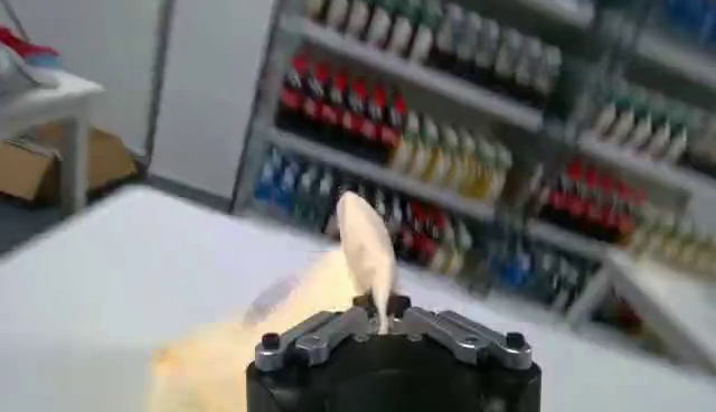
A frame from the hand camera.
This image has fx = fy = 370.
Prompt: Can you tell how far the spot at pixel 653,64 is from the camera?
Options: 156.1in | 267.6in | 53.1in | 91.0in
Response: 53.1in

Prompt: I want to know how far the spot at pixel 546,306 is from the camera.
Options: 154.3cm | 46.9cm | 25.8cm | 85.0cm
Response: 154.3cm

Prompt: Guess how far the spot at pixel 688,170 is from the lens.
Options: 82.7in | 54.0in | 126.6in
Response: 54.0in

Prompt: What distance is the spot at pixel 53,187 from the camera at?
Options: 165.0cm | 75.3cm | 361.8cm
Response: 165.0cm

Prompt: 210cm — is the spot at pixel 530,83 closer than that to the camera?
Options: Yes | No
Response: Yes

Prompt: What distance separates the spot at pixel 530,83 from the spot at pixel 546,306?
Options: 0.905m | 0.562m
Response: 0.905m

